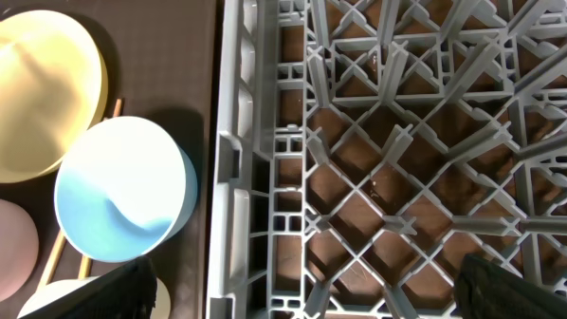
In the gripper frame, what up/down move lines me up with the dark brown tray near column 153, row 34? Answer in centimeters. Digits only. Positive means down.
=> -6.7
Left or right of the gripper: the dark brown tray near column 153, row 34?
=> left
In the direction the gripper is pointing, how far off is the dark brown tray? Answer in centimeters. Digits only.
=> 27.9
